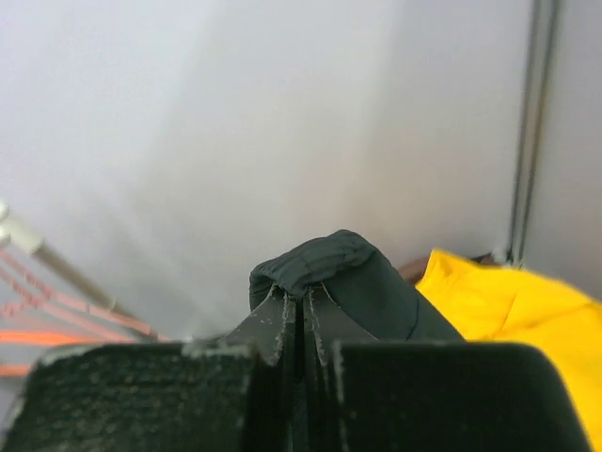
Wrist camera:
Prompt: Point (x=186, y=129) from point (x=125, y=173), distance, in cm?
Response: 12.6 centimeters

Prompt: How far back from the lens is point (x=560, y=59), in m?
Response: 0.509 meters

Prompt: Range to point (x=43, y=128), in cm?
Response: 50.3 centimeters

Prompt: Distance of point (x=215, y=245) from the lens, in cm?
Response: 70.4 centimeters

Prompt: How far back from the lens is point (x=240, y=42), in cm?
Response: 46.6 centimeters

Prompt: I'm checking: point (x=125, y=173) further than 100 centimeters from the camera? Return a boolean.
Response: false

